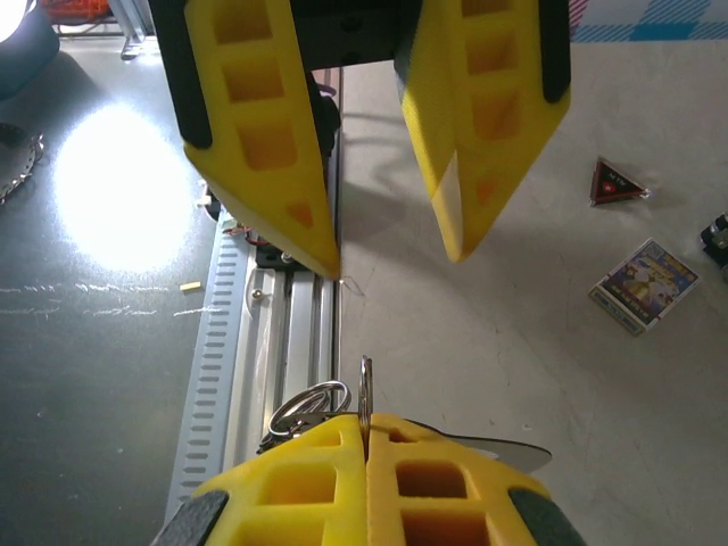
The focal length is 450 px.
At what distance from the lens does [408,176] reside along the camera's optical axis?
0.514 meters

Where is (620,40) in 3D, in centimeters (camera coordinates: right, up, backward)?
(40.1, 35.8, -67.7)

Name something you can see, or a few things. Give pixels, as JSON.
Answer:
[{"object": "keyring", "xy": [364, 393]}]

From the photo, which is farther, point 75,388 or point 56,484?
point 75,388

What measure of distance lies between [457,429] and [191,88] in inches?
14.33

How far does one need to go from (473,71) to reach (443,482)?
8.0 centimetres

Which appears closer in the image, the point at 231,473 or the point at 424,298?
the point at 231,473

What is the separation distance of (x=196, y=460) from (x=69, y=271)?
246mm

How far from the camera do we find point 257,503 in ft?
0.202

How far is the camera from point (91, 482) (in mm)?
371

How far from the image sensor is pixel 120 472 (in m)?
0.374

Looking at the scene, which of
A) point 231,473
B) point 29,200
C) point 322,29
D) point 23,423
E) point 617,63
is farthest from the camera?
point 617,63

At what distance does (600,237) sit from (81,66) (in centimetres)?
70.3

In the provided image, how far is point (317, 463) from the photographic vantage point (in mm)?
72

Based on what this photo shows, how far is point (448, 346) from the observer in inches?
16.53

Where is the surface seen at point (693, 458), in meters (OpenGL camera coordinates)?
(0.279, -0.154, -0.369)

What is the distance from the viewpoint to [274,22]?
0.275ft

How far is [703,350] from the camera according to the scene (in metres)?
0.411
